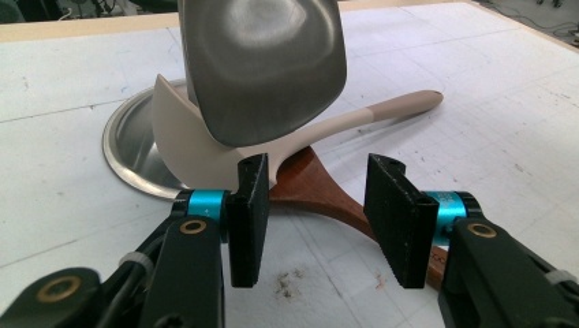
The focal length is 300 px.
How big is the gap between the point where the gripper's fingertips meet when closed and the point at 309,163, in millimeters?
89

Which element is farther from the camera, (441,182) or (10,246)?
(441,182)

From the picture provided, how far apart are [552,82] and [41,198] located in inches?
22.36

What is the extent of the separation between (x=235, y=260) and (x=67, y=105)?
0.810ft

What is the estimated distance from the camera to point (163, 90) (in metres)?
0.135

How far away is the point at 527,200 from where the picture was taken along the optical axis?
0.239m

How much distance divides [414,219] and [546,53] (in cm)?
57.7

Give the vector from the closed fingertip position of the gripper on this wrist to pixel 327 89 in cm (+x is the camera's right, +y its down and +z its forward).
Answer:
(0.8, -4.3, 2.7)

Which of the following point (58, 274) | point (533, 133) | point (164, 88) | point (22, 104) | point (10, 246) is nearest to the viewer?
point (58, 274)

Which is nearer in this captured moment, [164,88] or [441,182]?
[164,88]

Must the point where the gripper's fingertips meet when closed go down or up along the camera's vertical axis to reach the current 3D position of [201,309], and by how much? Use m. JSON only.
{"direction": "down", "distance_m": 0.016}

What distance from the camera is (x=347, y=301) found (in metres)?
0.166

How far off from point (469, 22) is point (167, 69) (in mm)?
521

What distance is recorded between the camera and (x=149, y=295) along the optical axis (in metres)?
0.050

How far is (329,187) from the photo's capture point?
0.190 m

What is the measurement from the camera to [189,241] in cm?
6.4

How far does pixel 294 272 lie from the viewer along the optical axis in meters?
0.173

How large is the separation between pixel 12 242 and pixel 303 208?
16.4 centimetres

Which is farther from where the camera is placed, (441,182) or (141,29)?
(141,29)

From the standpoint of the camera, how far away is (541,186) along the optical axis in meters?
0.253

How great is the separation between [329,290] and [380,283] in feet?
0.104

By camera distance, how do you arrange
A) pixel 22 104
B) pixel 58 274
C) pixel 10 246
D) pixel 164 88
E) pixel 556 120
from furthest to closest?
pixel 556 120, pixel 22 104, pixel 10 246, pixel 164 88, pixel 58 274

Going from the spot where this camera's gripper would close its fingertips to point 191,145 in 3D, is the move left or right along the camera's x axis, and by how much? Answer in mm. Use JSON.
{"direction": "left", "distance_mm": 52}

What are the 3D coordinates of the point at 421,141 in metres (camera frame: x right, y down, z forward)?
(0.121, -0.021, 0.272)

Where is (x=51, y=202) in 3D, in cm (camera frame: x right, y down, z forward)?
(-14.8, 2.4, 18.2)

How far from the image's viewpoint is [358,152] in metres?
0.251

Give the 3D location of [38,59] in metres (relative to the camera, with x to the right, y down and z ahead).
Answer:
(-0.239, -0.100, 0.281)
